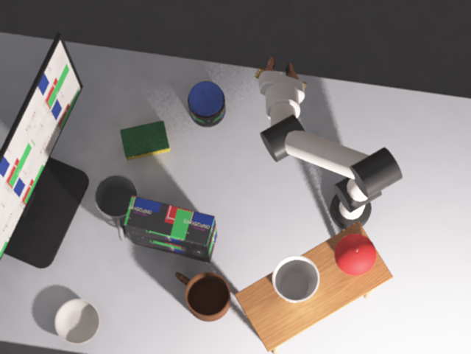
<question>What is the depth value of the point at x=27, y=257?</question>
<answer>2.65 m.</answer>
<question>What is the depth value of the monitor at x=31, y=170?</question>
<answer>2.52 m.</answer>
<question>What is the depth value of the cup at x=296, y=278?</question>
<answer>2.40 m.</answer>
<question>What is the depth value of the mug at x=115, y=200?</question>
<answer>2.68 m.</answer>
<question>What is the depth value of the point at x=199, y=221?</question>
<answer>2.46 m.</answer>
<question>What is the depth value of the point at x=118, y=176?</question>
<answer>2.59 m.</answer>
